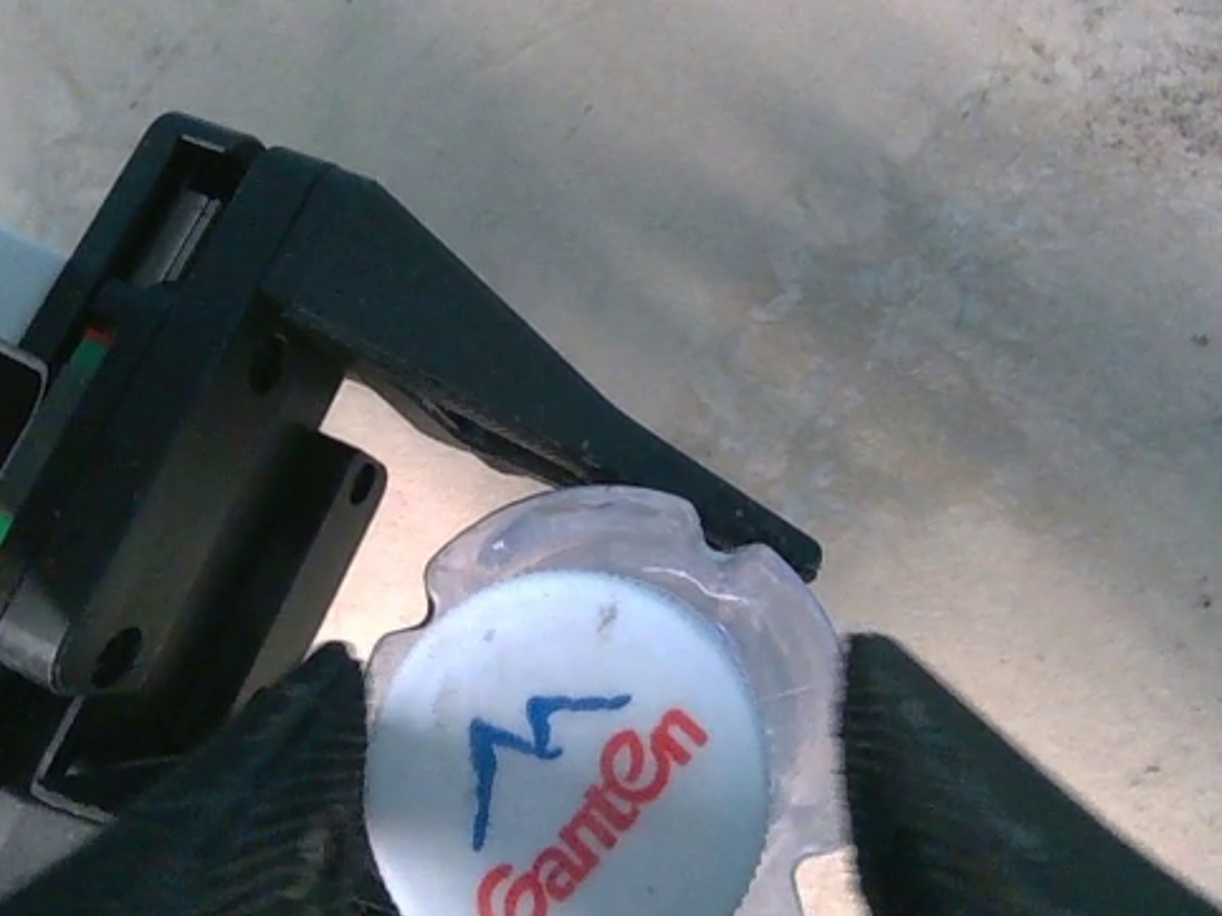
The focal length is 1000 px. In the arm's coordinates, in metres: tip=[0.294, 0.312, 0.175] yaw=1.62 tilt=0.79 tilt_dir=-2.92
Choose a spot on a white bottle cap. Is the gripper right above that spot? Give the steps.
White bottle cap: at (603, 770)
Where the gripper would land: (605, 691)
Offset right in the image ≈ 0.003 m
Offset up in the image ≈ -0.005 m
Image right, in the arm's axes = (cos(yaw), sin(yaw)) = (cos(1.62), sin(1.62)) = (-0.049, 0.999)
Image up, in the arm's axes = (-sin(yaw), cos(yaw)) = (-0.999, -0.049)
Move = offset right × image right + offset up × image up = 0.003 × (-0.049, 0.999) + (-0.005) × (-0.999, -0.049) = (0.005, 0.003) m
New position = tip + move = (0.294, 0.312) + (0.005, 0.003) = (0.299, 0.315) m
Distance to move = √(0.005² + 0.003²) = 0.006 m
Lined up (within 0.02 m)? 0.006 < 0.02, so yes
